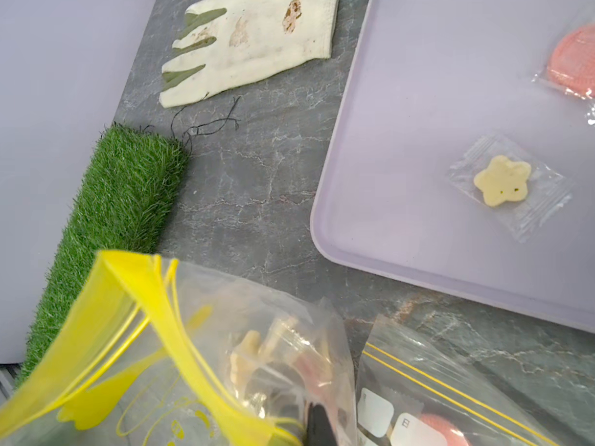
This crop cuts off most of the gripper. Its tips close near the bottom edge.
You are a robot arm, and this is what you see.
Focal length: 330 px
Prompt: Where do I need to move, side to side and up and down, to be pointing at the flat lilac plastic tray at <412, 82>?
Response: right 3.5 inches and up 3.0 inches

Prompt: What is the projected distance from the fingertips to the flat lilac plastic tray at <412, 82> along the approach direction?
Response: 8.8 inches

